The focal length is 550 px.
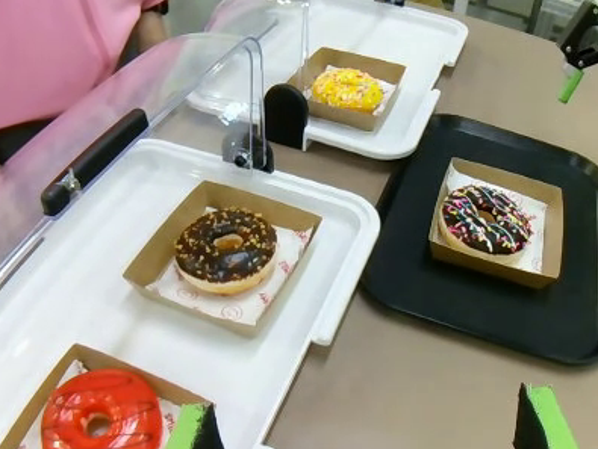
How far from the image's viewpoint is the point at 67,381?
0.379 metres

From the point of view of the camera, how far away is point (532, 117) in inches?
29.09

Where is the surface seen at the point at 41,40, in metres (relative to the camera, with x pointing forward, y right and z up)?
(0.590, -0.313, 0.223)

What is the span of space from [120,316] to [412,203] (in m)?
0.326

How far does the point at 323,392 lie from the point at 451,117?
43.6cm

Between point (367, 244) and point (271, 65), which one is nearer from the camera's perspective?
point (367, 244)

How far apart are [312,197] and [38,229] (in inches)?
12.66

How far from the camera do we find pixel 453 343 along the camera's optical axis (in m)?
0.462

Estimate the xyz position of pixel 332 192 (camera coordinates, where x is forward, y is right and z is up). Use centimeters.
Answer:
(56.0, 3.4, 3.3)

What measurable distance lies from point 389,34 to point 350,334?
1.973 feet

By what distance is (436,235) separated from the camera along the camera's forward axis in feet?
1.743

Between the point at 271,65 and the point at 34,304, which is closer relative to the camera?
the point at 34,304

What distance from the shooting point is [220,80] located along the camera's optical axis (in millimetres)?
527

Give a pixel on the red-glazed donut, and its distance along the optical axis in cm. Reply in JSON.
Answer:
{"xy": [103, 425], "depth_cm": 36.4}

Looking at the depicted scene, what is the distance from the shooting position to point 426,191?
60.6 cm

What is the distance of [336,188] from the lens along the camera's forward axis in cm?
56.3

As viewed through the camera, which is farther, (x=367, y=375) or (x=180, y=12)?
(x=180, y=12)

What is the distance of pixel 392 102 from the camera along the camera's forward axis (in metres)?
0.717
